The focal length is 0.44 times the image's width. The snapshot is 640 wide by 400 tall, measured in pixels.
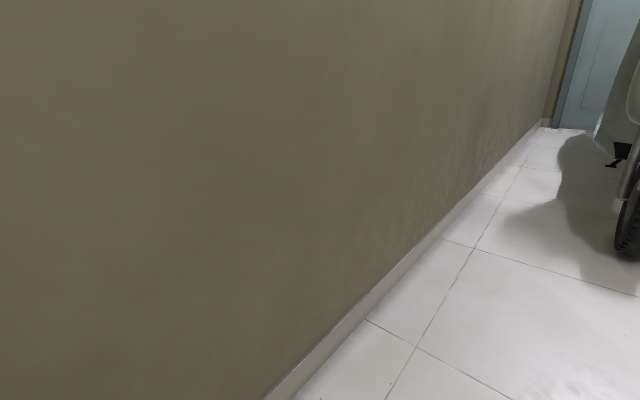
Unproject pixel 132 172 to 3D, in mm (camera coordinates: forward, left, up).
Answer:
(365, 235, 34)

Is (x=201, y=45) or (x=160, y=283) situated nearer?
(x=201, y=45)

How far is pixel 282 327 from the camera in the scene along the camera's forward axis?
66.1 cm

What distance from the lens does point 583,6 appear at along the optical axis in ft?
8.192

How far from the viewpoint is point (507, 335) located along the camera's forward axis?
0.867 metres

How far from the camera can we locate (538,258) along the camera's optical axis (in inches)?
46.02

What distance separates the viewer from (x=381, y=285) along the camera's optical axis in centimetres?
99.4

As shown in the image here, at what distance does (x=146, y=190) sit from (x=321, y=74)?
374mm

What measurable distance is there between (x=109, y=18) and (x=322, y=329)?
2.505 ft

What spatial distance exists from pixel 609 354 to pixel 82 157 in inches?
48.90

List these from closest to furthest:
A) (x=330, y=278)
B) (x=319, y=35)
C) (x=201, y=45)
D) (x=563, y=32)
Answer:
(x=201, y=45) < (x=319, y=35) < (x=330, y=278) < (x=563, y=32)

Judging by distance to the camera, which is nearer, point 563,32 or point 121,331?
point 121,331

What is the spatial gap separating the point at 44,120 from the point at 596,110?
377.7 centimetres

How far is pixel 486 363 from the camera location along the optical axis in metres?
0.795

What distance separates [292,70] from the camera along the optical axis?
1.675ft

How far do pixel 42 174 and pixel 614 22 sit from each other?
3.750m

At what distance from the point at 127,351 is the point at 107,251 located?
158mm

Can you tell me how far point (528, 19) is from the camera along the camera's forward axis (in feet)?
5.397

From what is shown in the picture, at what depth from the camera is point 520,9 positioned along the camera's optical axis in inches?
58.17

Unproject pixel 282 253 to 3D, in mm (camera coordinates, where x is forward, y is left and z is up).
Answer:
(603, 78, -111)

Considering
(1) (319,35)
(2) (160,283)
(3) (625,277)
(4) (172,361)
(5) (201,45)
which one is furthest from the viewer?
(3) (625,277)

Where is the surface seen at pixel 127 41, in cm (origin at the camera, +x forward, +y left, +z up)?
(33.0, 21.8, 18.0)

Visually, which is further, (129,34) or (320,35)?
(320,35)
